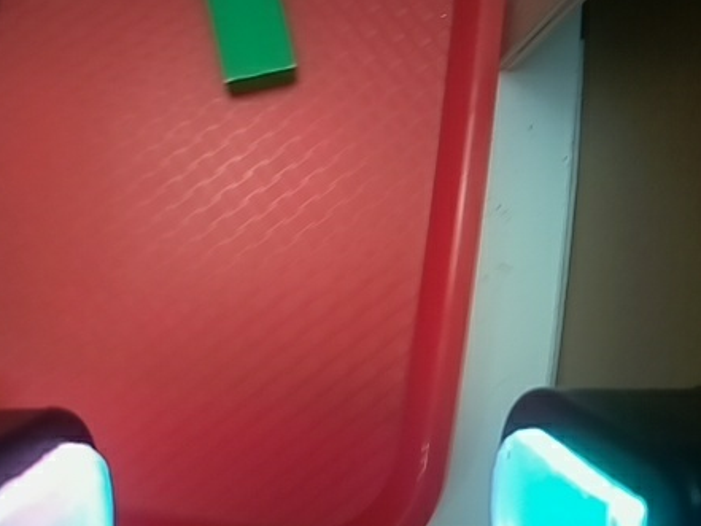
- What's the distance from my viewpoint to the green block?
- about 21.7 cm
- Depth of point (441, 193) from the viewer?
- about 22.9 cm
- the depth at the red tray at (453, 261)?
- about 21.9 cm
- Need depth of point (131, 269) from the camera.
- about 21.4 cm
